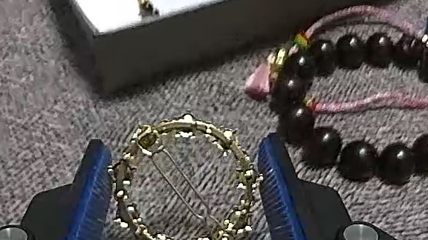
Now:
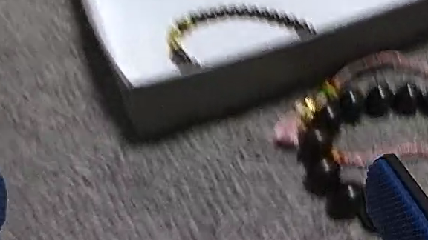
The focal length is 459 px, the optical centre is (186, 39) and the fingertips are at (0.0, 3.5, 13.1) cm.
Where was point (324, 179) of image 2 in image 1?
[298, 128]
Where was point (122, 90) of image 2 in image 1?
[91, 43]
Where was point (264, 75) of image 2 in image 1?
[232, 27]
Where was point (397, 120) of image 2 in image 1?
[370, 71]
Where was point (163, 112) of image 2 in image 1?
[129, 63]
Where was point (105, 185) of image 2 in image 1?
[76, 138]
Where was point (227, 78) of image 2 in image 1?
[195, 28]
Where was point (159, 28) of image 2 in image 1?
out of view
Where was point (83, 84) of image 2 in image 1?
[52, 41]
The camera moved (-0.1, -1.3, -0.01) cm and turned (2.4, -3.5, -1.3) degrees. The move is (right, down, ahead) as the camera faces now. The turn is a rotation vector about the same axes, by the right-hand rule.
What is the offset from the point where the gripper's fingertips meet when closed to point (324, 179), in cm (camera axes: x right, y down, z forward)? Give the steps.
In image 1: (298, 128)
Lens distortion: too large to triangulate
Estimated depth ≈ 16.6 cm
Right of the camera ≈ 5.3 cm
Down from the camera ≈ 5.5 cm
From the fingertips = (right, down, depth) - fingertips = (5.3, 5.5, 16.6) - (0.0, 3.5, 13.1) = (5.3, 2.0, 3.5) cm
Between the fingers? no
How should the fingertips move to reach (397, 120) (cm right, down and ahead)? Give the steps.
In image 1: (370, 71)
Lens distortion: too large to triangulate
Estimated depth ≈ 19.2 cm
Right of the camera ≈ 9.7 cm
Down from the camera ≈ 3.7 cm
From the fingertips = (right, down, depth) - fingertips = (9.7, 3.7, 19.2) - (0.0, 3.5, 13.1) = (9.7, 0.2, 6.1) cm
Between the fingers? no
